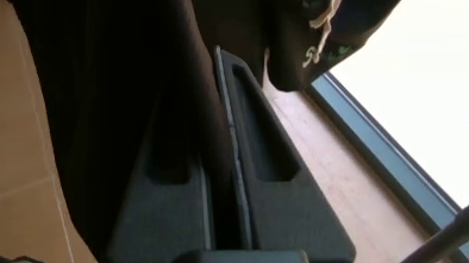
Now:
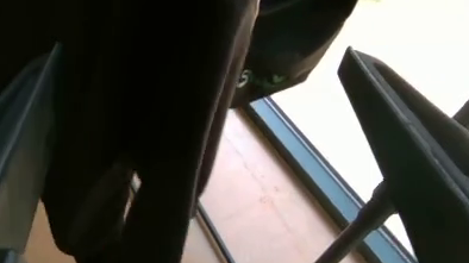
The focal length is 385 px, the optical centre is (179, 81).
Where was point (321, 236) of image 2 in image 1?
[396, 226]
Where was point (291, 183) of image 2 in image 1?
[359, 171]
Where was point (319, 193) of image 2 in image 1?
[392, 181]
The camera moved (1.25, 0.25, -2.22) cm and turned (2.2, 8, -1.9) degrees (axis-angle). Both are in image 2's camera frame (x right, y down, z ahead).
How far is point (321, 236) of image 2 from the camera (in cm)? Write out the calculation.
Same point in image 1: (396, 226)
Lens distortion: small
Without the rotation = (396, 226) rotated by (-2.2, -8, 1.9) degrees = (328, 239)
Disparity in x = 328 - 321 = 7 px, too small to triangulate
Estimated depth ≈ 117.1 cm
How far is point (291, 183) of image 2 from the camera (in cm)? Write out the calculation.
Same point in image 1: (359, 171)
Lens distortion: small
Without the rotation = (359, 171) rotated by (-2.2, -8, 1.9) degrees = (295, 186)
Disparity in x = 295 - 291 = 4 px, too small to triangulate
Estimated depth ≈ 128.5 cm
